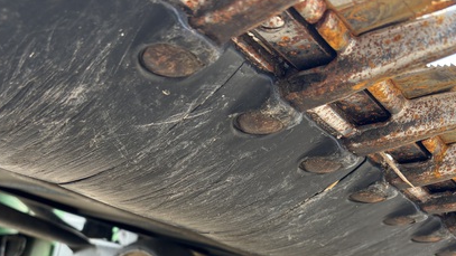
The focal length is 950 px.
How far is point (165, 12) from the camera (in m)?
0.350
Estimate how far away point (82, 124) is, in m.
0.373
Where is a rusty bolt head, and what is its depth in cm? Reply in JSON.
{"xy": [170, 60], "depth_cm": 35.9}
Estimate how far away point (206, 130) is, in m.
0.381
